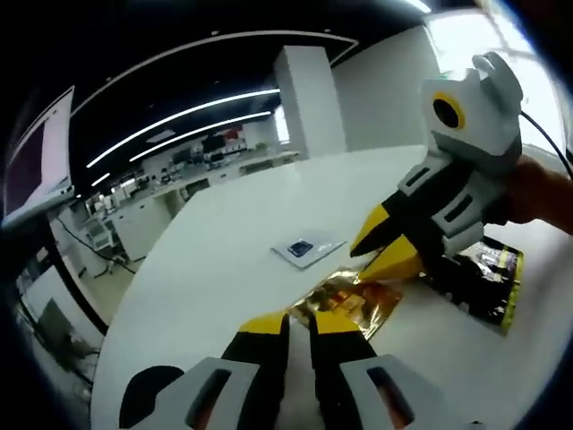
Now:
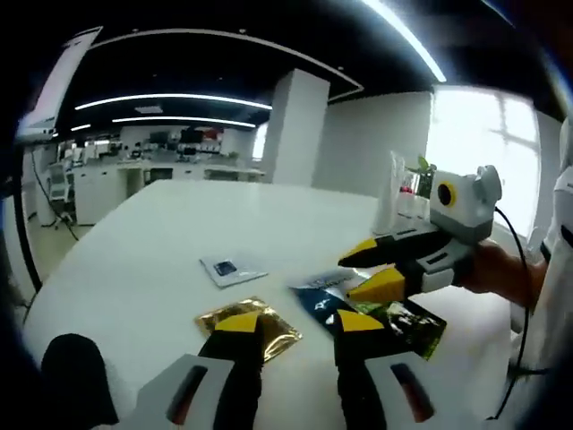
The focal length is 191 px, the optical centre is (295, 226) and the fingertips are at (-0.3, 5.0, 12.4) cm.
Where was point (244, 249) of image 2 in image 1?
[309, 226]
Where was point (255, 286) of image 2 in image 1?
[337, 257]
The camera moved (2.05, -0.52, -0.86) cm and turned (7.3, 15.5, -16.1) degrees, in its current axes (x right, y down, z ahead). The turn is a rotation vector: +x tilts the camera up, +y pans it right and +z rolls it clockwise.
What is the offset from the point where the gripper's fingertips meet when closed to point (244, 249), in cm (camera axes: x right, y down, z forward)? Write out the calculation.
In image 1: (309, 226)
Lens distortion: small
With the camera's turn undone = (309, 226) rotated by (-7.3, -15.5, 16.1) degrees = (253, 247)
Parallax in x = 253 - 244 = 9 px, too small to triangulate
Estimated depth ~ 25.6 cm
Right of the camera ~ -7.0 cm
Down from the camera ~ 3.2 cm
From the fingertips = (right, down, depth) - fingertips = (-7.0, 3.2, 25.6) - (-0.3, 5.0, 12.4) = (-6.7, -1.8, 13.2) cm
Between the fingers? no
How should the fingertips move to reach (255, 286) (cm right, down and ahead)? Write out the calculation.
In image 1: (337, 257)
Lens distortion: too large to triangulate
Estimated depth ~ 18.5 cm
Right of the camera ~ -4.1 cm
Down from the camera ~ 6.1 cm
From the fingertips = (right, down, depth) - fingertips = (-4.1, 6.1, 18.5) - (-0.3, 5.0, 12.4) = (-3.8, 1.1, 6.1) cm
Between the fingers? no
